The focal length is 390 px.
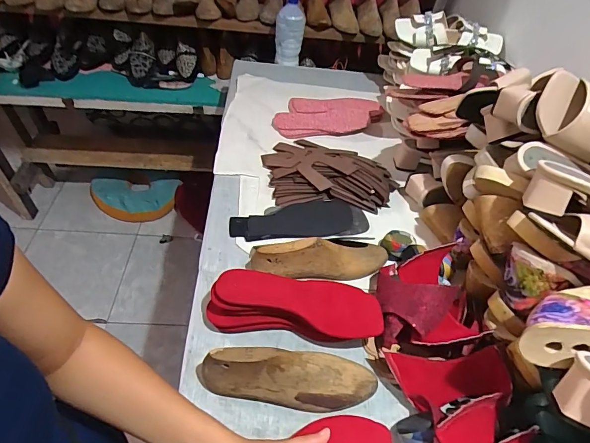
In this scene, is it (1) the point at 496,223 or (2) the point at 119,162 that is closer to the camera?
(1) the point at 496,223

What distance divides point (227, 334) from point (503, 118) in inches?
21.61

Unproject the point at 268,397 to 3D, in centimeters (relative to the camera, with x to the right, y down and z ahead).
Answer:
(-3.5, 23.8, 52.3)

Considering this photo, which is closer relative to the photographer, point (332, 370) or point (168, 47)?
point (332, 370)

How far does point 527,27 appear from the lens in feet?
3.34

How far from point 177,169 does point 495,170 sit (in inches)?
53.94

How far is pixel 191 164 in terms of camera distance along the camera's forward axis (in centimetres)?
167.8

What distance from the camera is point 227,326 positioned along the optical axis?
0.59m

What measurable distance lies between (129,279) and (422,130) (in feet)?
4.16

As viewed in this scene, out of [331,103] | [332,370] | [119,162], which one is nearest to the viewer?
[332,370]

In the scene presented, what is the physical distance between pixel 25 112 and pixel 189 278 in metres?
1.04

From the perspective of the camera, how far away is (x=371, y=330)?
22.15 inches

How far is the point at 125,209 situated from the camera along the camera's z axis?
1.72 metres

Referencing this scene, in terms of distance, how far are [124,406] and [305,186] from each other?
20.83 inches

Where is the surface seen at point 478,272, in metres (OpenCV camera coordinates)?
(0.297, 0.082, 0.623)

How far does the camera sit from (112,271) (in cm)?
156.6

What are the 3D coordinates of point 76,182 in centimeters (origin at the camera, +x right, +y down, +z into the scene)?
(-105.7, -18.8, 186.1)

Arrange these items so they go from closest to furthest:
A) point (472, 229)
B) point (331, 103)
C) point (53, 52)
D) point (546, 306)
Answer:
point (546, 306)
point (472, 229)
point (331, 103)
point (53, 52)

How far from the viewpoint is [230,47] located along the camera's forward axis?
4.457 feet

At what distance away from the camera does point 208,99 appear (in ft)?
4.34

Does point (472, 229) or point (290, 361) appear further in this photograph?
point (472, 229)

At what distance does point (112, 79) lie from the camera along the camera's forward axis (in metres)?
1.35

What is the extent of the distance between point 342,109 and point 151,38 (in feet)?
2.54
